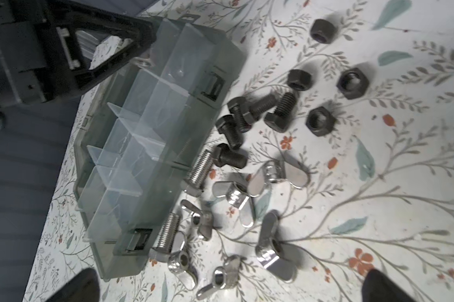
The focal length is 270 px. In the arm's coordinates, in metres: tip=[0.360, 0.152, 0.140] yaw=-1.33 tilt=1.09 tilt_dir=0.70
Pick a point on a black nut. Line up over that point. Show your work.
Black nut: at (353, 83)
Where the gripper would land: (350, 275)
Error right in the image ≈ 0.032 m
Error up in the image ≈ 0.134 m
Image right, in the arm's axes = (cos(yaw), sin(yaw)) = (cos(-1.33), sin(-1.33)) = (0.238, -0.971)
Image up, in the arm's axes = (-sin(yaw), cos(yaw)) = (0.971, 0.238)
Move = error right × image right + error up × image up = 0.032 × (0.238, -0.971) + 0.134 × (0.971, 0.238) = (0.138, 0.001) m
Goal = tip + move = (0.360, 0.152) + (0.138, 0.001) = (0.498, 0.153) m
Distance to move = √(0.138² + 0.001²) = 0.138 m
Already lined up (within 0.02 m)? 0.138 ≥ 0.02, so no
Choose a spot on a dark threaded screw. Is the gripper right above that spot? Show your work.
Dark threaded screw: at (225, 124)
Where the gripper would land: (350, 275)
Error right in the image ≈ -0.098 m
Error up in the image ≈ 0.137 m
Image right, in the arm's axes = (cos(yaw), sin(yaw)) = (cos(-1.33), sin(-1.33)) = (0.238, -0.971)
Image up, in the arm's axes = (-sin(yaw), cos(yaw)) = (0.971, 0.238)
Move = error right × image right + error up × image up = -0.098 × (0.238, -0.971) + 0.137 × (0.971, 0.238) = (0.110, 0.128) m
Goal = tip + move = (0.360, 0.152) + (0.110, 0.128) = (0.470, 0.280) m
Distance to move = √(0.110² + 0.128²) = 0.169 m
Lined up (within 0.02 m)? 0.169 ≥ 0.02, so no
